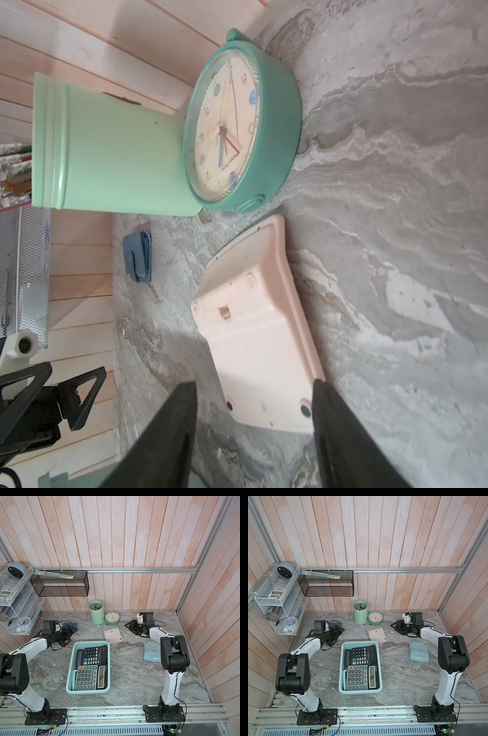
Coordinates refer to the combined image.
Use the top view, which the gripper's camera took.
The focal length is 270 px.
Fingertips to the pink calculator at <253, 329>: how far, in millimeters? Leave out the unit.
111
